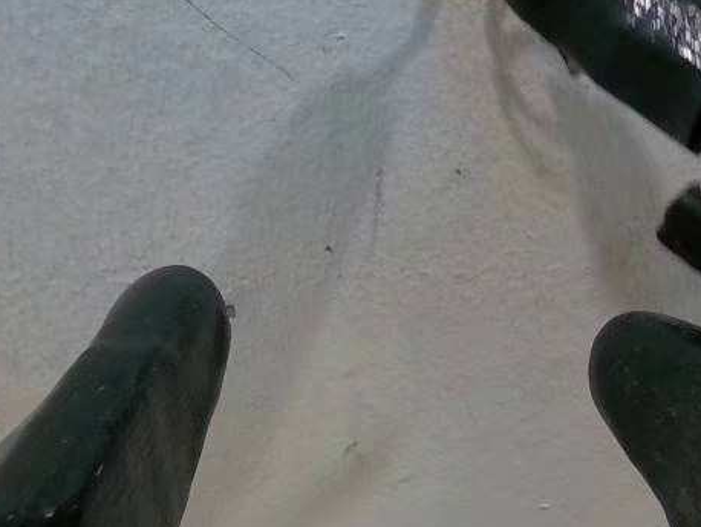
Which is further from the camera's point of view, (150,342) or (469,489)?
(469,489)

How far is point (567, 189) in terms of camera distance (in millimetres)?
212

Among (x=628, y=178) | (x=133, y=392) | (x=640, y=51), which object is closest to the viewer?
(x=133, y=392)

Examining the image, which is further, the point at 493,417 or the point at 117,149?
the point at 493,417

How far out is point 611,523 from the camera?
0.939ft

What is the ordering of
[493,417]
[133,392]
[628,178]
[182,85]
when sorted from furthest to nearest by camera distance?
1. [493,417]
2. [628,178]
3. [182,85]
4. [133,392]

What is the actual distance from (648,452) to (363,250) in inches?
5.28

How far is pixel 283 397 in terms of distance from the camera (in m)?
0.231

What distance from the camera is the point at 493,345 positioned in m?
0.235

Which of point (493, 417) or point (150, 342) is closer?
point (150, 342)

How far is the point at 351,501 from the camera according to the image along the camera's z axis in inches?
10.11

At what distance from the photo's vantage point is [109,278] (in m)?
0.201

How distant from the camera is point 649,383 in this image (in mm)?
86

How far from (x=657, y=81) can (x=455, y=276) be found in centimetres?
10.2

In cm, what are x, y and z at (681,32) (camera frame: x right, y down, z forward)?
(6.8, -4.7, 12.7)

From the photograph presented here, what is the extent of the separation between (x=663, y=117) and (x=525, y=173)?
2.90 inches

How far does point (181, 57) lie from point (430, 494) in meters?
0.195

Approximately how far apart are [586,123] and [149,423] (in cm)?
17.9

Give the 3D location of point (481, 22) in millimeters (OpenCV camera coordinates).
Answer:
(39, -71, 185)

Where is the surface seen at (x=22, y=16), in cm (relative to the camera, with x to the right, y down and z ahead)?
(-8.6, -6.5, 16.9)

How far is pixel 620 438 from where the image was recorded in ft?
0.312

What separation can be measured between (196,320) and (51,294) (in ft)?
0.437

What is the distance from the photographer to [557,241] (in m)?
0.220
